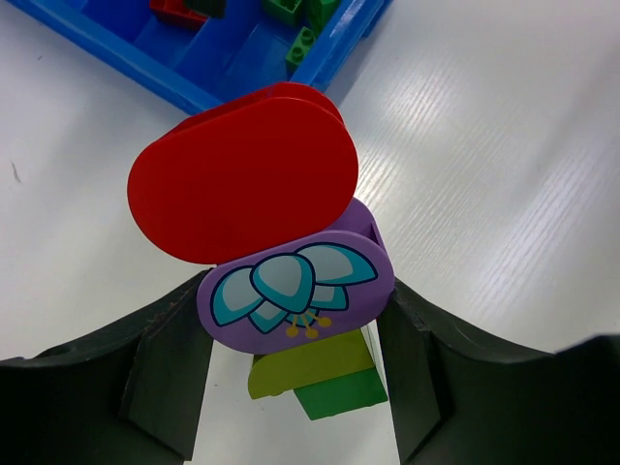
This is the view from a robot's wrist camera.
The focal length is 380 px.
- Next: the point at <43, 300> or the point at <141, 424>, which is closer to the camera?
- The point at <141, 424>.
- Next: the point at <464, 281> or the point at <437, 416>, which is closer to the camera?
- The point at <437, 416>.
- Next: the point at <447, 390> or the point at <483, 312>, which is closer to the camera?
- The point at <447, 390>.
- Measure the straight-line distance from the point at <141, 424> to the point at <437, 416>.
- 6.2 centimetres.
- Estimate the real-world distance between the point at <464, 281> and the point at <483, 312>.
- 2.8 centimetres.
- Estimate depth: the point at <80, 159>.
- 31.9 centimetres.
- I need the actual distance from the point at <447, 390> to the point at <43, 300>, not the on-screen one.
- 34.4 centimetres.
